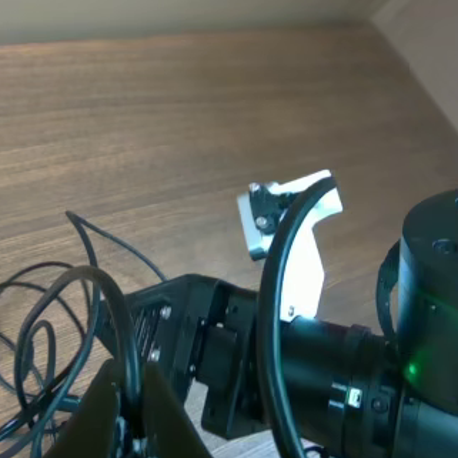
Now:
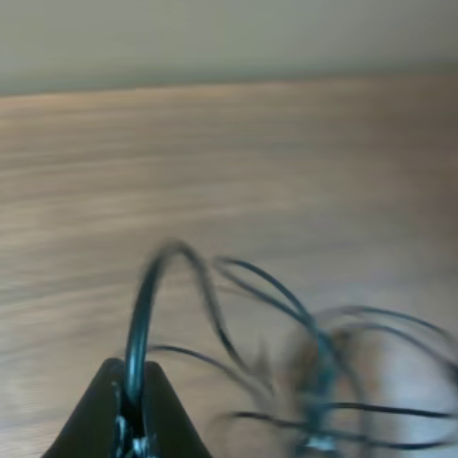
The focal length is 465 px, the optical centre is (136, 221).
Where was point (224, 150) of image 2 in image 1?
[46, 109]
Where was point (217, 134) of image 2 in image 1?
[38, 93]
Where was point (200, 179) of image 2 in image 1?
[21, 140]
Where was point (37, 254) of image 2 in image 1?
out of view
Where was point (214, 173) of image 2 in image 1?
[36, 133]
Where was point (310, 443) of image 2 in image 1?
hidden
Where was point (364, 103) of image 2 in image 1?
[187, 57]
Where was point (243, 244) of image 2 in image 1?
[69, 204]
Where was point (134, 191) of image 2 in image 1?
out of view
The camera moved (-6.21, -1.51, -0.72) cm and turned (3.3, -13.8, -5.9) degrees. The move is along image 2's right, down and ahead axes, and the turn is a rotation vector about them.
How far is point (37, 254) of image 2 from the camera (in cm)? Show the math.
Same point in image 1: out of view, so can't triangulate
Depth ≈ 42.3 cm
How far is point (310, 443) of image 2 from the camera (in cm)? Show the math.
Same point in image 1: hidden, so can't triangulate
Depth ≈ 38.0 cm
